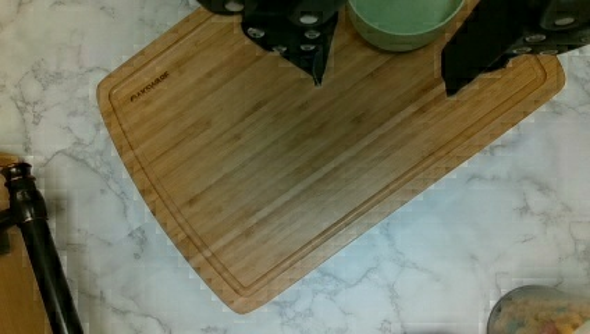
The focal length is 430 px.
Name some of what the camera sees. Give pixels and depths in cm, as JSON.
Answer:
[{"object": "bamboo cutting board", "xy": [306, 160], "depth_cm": 42.7}, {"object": "green bowl", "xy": [404, 20], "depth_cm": 42.4}]

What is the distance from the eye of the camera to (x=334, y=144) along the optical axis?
1.397ft

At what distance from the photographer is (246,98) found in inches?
17.35

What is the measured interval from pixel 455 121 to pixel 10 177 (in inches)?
15.98

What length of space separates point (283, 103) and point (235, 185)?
96 mm

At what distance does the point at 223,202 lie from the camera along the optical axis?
430 millimetres

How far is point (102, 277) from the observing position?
45.0cm

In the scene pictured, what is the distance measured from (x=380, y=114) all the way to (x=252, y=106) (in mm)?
129

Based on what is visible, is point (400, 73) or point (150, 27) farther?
point (150, 27)

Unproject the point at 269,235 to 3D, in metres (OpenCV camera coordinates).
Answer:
(-0.032, 0.072, 0.423)

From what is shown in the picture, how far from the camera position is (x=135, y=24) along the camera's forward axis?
47.8 cm

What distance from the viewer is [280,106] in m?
0.436

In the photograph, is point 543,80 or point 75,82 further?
point 75,82

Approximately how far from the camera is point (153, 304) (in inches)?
17.41

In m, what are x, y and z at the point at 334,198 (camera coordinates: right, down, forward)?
(0.033, 0.035, 0.421)

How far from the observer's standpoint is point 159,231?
0.449 m

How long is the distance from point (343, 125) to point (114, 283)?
287mm
